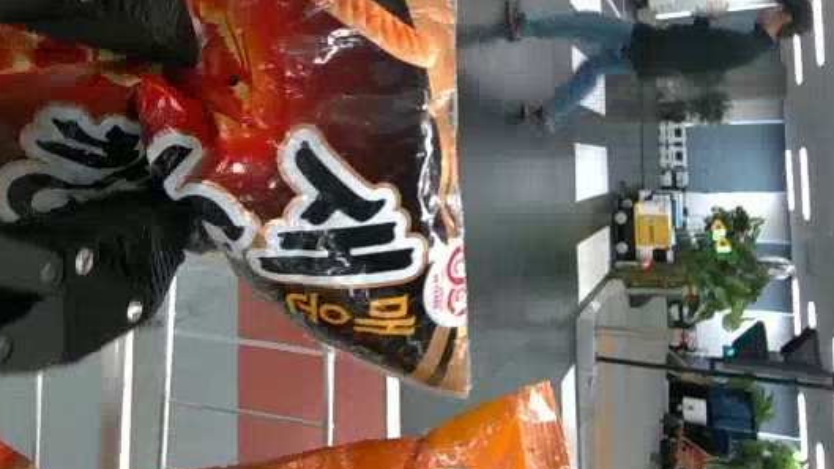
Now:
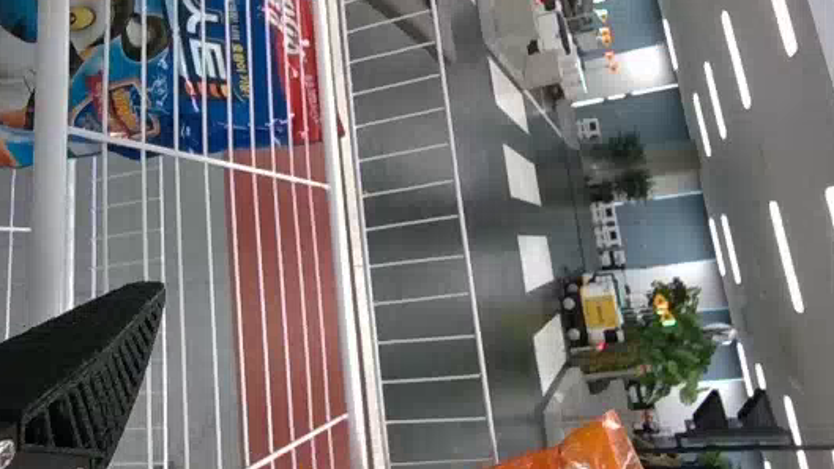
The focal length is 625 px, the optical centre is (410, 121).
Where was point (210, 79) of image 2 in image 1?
out of view
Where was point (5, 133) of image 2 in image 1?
out of view
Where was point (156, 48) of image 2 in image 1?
out of view
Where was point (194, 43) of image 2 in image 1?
out of view
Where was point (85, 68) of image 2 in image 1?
out of view
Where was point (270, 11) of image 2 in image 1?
out of view
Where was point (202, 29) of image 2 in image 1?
out of view
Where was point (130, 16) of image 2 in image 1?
out of view
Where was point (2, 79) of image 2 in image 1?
out of view
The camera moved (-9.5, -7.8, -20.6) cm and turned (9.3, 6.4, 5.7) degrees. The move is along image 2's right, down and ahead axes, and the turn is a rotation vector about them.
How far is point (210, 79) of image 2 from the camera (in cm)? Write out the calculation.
Same point in image 1: out of view, so can't triangulate
Depth by eye ≈ 43.9 cm
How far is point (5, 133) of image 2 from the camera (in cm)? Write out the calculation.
Same point in image 1: out of view, so can't triangulate
Depth by eye ≈ 42.9 cm
